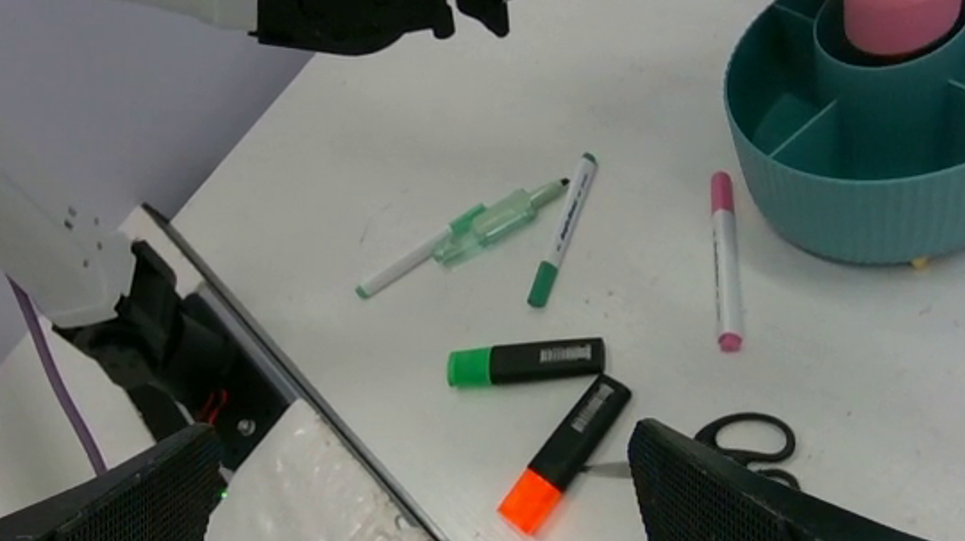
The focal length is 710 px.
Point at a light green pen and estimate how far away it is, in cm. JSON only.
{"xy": [490, 225], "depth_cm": 51.7}
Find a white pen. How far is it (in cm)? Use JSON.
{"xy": [728, 288], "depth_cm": 41.2}
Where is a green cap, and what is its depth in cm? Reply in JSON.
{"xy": [470, 368], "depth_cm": 46.6}
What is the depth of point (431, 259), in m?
0.55
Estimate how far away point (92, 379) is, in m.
0.70
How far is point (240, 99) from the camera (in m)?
0.80
